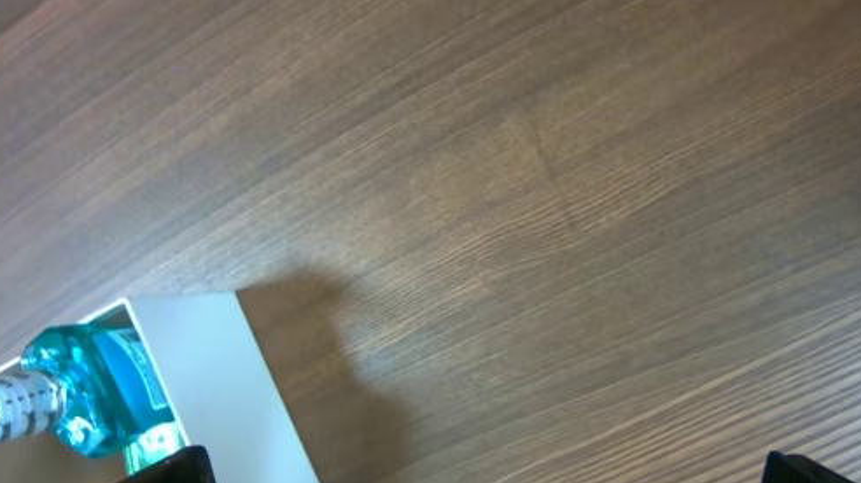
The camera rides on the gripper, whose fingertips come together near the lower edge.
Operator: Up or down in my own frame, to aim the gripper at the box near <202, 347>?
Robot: down
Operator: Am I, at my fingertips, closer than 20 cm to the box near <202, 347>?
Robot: no
